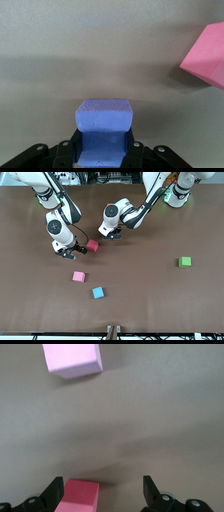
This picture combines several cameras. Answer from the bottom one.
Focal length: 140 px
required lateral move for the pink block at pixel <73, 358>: Left.
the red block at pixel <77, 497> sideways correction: Left: 4 centimeters.
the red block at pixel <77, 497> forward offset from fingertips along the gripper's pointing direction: 4 centimeters.
